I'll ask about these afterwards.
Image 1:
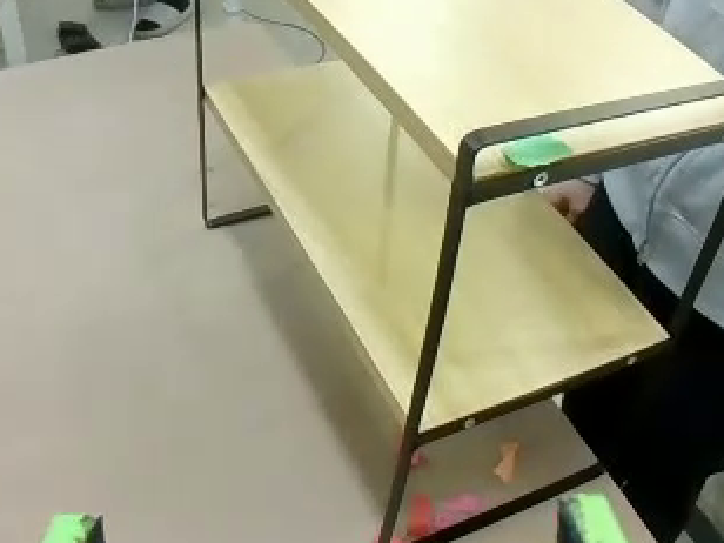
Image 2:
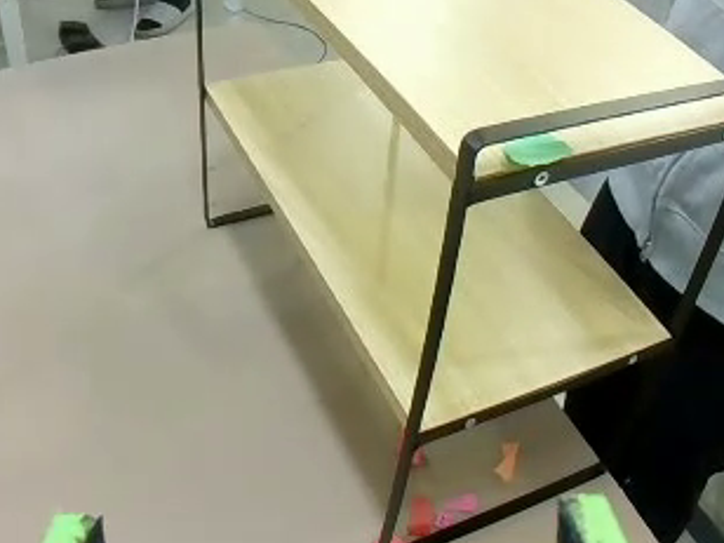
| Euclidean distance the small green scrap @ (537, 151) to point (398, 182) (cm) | 28.6 |
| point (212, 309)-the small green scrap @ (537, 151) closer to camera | small green scrap @ (537, 151) |
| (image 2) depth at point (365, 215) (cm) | 61.1 |
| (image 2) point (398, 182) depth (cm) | 64.2 |
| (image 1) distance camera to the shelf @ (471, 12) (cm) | 46.7 |
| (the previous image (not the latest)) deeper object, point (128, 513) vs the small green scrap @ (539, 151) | point (128, 513) |
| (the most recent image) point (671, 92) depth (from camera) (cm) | 38.5 |
